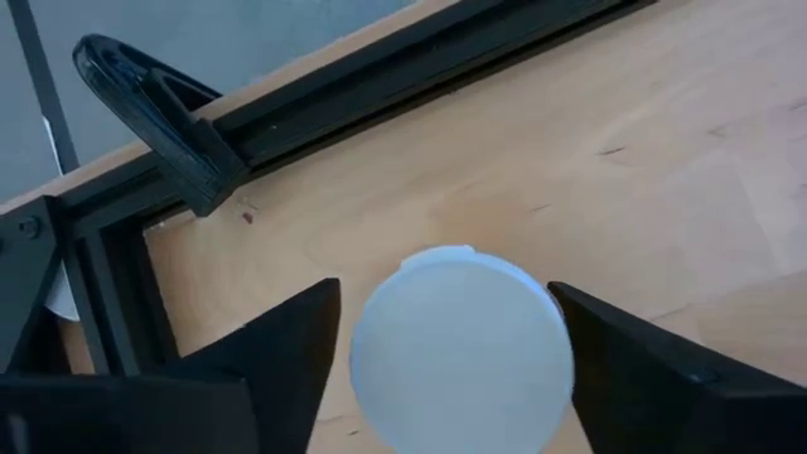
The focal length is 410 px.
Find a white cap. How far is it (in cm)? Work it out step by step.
Pixel: (463, 366)
Opposite edges: (352, 349), (570, 349)
Span in pixels = 570 - 352 = 218 px
Physical span ≈ 4.3 cm
Distance from the camera = focal length * physical span / span in pixels = 410 * 4.3 / 218 = 8.1 cm
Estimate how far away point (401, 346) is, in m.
0.082
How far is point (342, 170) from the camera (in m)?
0.156
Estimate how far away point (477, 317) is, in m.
0.079
